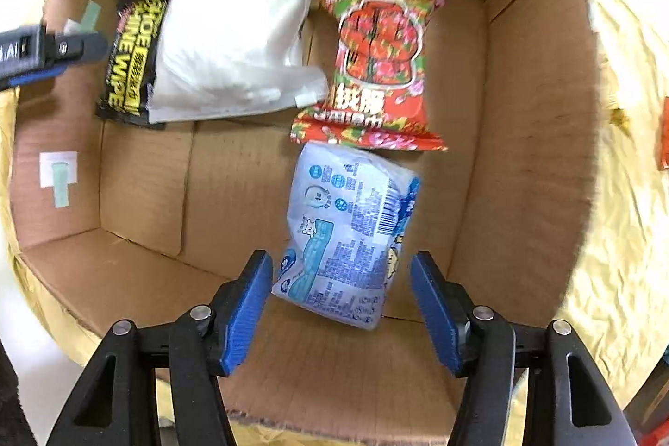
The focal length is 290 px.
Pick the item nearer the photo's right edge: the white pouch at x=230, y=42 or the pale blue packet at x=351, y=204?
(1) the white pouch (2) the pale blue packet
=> (2) the pale blue packet
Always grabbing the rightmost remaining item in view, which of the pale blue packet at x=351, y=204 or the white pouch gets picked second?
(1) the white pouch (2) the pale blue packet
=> (1) the white pouch
